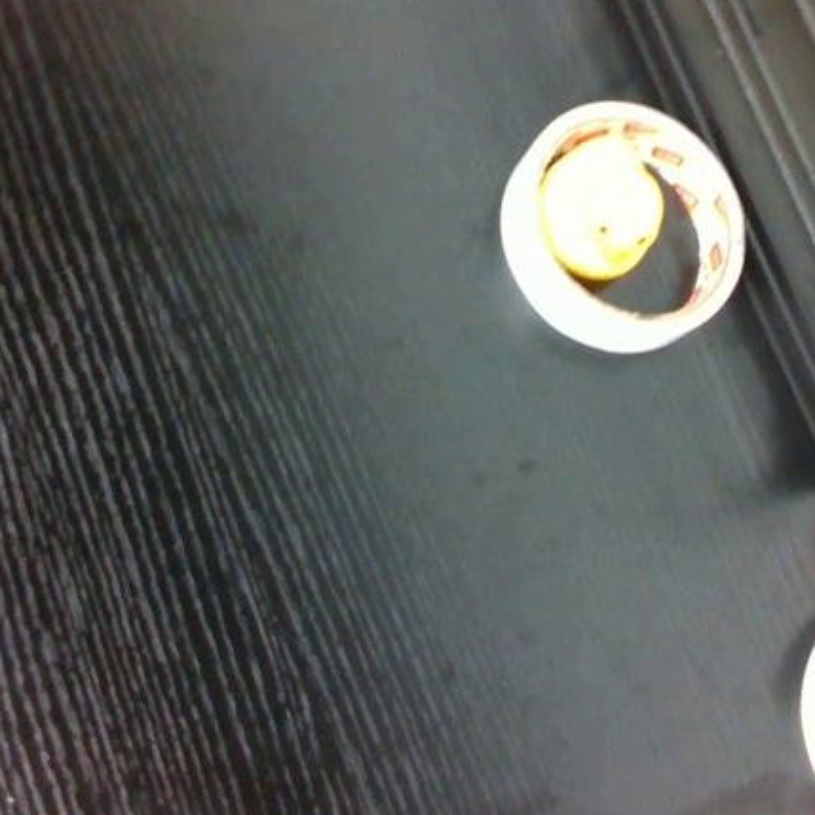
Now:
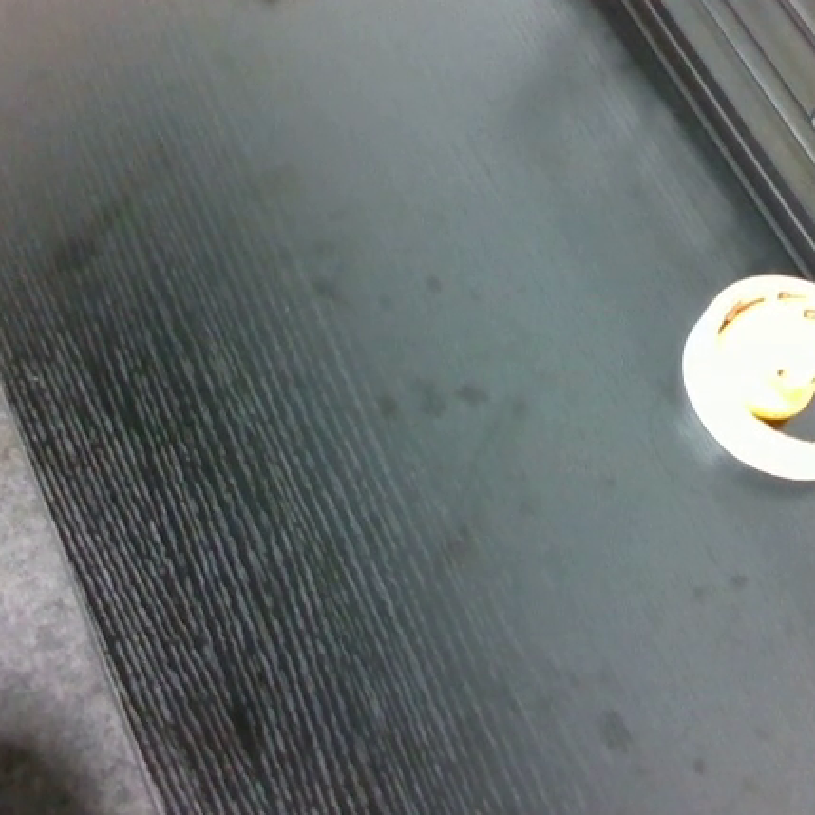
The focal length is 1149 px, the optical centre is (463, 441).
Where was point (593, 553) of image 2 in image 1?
[361, 427]
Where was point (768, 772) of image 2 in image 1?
[524, 680]
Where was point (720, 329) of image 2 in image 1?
[549, 165]
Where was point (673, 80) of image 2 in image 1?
out of view
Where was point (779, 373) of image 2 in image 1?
[602, 230]
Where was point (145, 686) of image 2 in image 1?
out of view
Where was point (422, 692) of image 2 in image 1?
[133, 582]
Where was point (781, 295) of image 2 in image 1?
[628, 127]
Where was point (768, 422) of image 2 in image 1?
[586, 284]
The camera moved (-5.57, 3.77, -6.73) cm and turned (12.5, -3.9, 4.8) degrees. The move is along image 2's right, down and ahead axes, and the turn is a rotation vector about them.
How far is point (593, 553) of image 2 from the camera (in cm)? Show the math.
Same point in image 1: (361, 427)
Lens distortion: small
Without the rotation = (361, 427) rotated by (-12.5, 3.9, -4.8) degrees = (448, 686)
Shift in x = 448 - 593 = -145 px
Pixels from centre = 448 - 463 = -15 px
Depth = (focal length × move right - pixels from centre × move ahead) / shift = (1149 × (-5.57) - (-15) × (-6.73)) / (-145) = (-6399.93 - 100.95) / (-145) = -6500.88 / (-145) = 44.8 cm
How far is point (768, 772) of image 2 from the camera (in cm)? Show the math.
Same point in image 1: (524, 680)
Lens distortion: small
Without the rotation = (524, 680) rotated by (-12.5, 3.9, -4.8) degrees = (643, 951)
Shift in y = 951 - 772 = 179 px
Pixels from centre = 951 - 441 = 510 px
Depth = (focal length × move down - pixels from centre × move ahead) / shift = (1149 × 3.77 - 510 × (-6.73)) / 179 = (4331.73 - (-3432.3)) / 179 = 7764.03 / 179 = 43.4 cm
